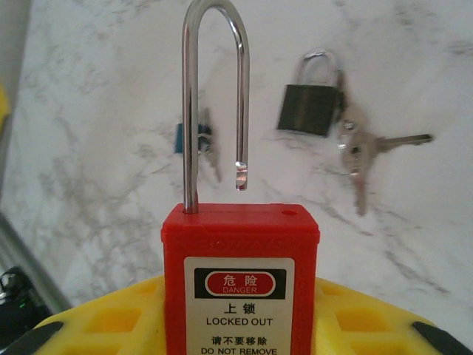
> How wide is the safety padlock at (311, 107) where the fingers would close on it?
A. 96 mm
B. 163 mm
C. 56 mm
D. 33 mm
D
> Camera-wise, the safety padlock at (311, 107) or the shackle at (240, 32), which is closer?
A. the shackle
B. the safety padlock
A
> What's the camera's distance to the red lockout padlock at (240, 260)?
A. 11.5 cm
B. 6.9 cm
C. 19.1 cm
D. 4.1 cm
B
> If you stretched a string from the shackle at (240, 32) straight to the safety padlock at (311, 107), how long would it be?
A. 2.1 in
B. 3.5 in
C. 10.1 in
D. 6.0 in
B
